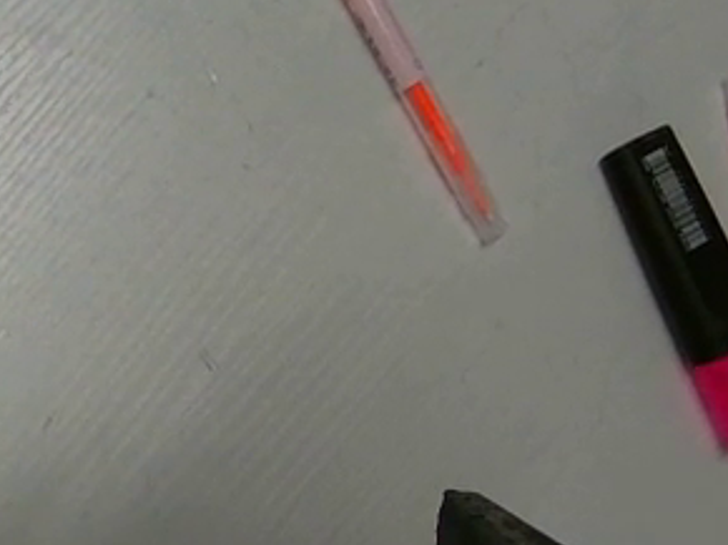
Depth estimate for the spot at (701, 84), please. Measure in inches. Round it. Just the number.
14
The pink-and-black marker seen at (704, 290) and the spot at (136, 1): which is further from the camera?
pink-and-black marker seen at (704, 290)
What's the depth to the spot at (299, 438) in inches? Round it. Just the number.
11
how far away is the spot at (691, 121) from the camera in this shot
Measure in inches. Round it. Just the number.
14
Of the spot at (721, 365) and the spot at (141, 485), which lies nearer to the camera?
spot at (141, 485)
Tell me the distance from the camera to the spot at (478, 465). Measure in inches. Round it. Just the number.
12
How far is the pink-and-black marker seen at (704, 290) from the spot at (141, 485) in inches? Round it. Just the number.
7
